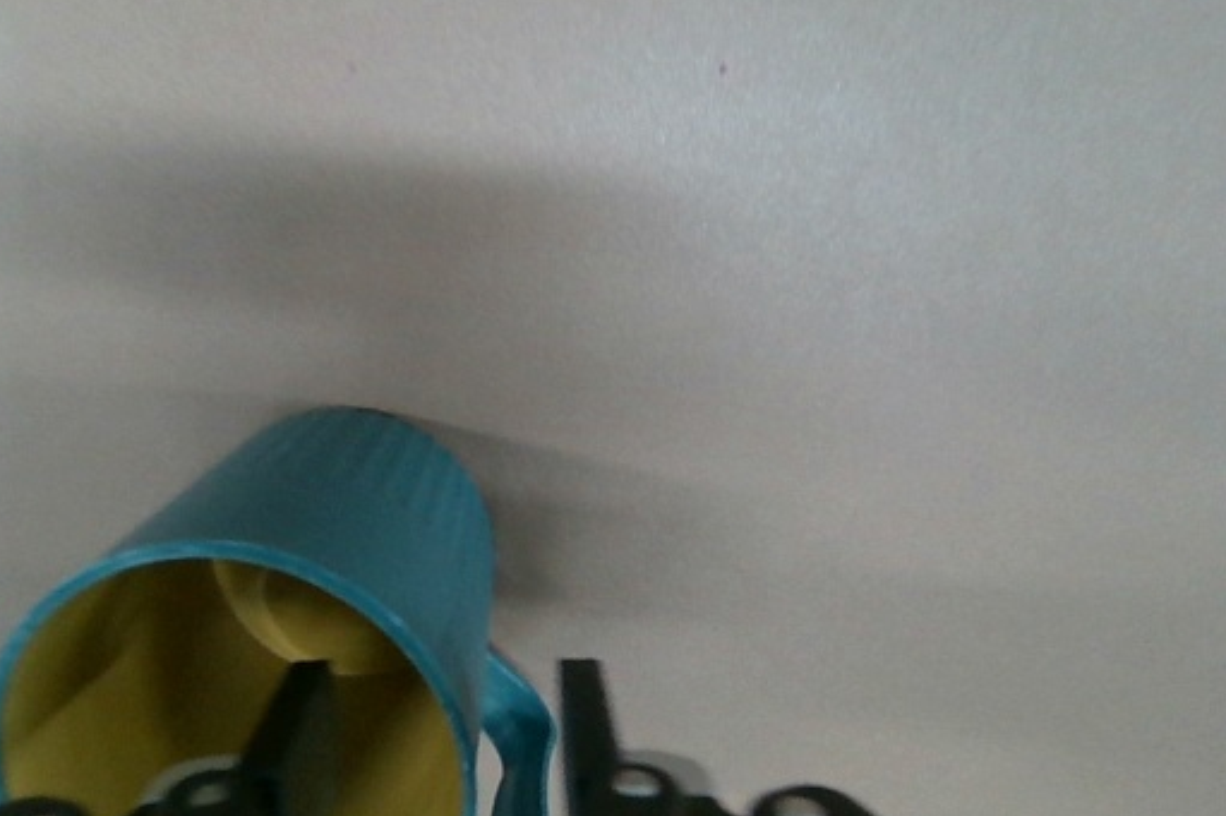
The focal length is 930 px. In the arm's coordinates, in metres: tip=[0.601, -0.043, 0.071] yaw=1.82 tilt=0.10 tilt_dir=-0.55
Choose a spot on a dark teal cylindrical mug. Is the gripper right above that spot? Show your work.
Dark teal cylindrical mug: pixel (337, 541)
Where the gripper would land: (479, 559)
Error right in the image ≈ -0.015 m
Error up in the image ≈ 0.035 m
Image right, in the arm's axes = (cos(yaw), sin(yaw)) = (cos(1.82), sin(1.82)) = (-0.247, 0.969)
Image up, in the arm's axes = (-sin(yaw), cos(yaw)) = (-0.969, -0.247)
Move = error right × image right + error up × image up = -0.015 × (-0.247, 0.969) + 0.035 × (-0.969, -0.247) = (-0.030, -0.023) m
Goal = tip + move = (0.601, -0.043) + (-0.030, -0.023) = (0.571, -0.066) m
Length of the move = √((-0.030)² + (-0.023)²) = 0.038 m
Lined up (within 0.02 m)? 0.038 ≥ 0.02, so no
